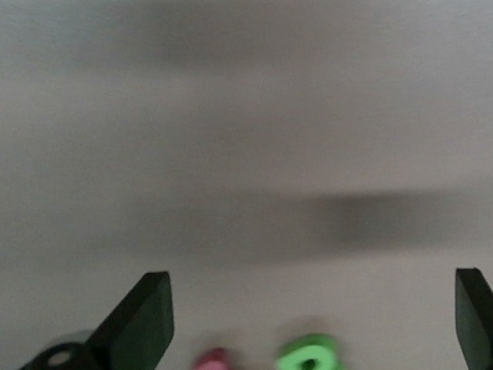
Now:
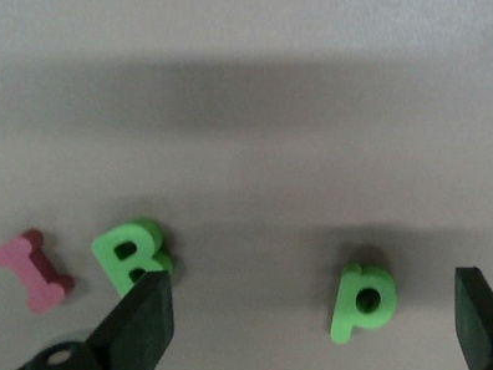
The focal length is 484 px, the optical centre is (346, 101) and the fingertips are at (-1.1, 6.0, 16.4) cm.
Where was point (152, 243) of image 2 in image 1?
[331, 359]
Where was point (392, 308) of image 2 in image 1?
out of view
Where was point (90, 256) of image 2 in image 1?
[271, 367]
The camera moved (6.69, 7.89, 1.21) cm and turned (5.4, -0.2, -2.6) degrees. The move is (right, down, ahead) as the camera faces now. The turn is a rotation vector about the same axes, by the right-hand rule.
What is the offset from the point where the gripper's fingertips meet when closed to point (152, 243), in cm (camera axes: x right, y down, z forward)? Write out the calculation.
In image 1: (331, 359)
Lens distortion: small
Corrected for the turn = (331, 359) rotated by (-5.4, 0.2, 2.6) degrees = (318, 420)
Disparity in y = 420 - 243 = 177 px
Pixels from centre = 420 - 101 = 319 px
Depth = (focal length * move down - pixels from centre * move ahead) / disparity = (484 * 7.89 - 319 * 1.21) / 177 = (3818.76 - 385.99) / 177 = 3432.77 / 177 = 19.4 cm
Right of the camera = (x - centre x) * depth / focal length = (152 - 346) * 19.4 / 484 = -7.8 cm
Down from the camera = (y - centre y) * depth / focal length = (243 - 101) * 19.4 / 484 = 5.7 cm
Offset = (right, down, depth) - fingertips = (-7.8, 5.7, 19.4) - (-1.1, 6.0, 16.4) = (-6.7, -0.3, 3.0) cm
Between the fingers? no
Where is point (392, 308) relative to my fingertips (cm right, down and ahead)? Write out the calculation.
In image 1: out of view, so can't triangulate
Estimated depth: about 19.5 cm
Right of the camera = (x - centre x) * depth / focal length = (392 - 346) * 19.5 / 484 = 1.9 cm
Down from the camera = (y - centre y) * depth / focal length = (308 - 101) * 19.5 / 484 = 8.3 cm
Offset = (right, down, depth) - fingertips = (1.9, 8.3, 19.5) - (-1.1, 6.0, 16.4) = (3.0, 2.3, 3.1) cm
Between the fingers? no
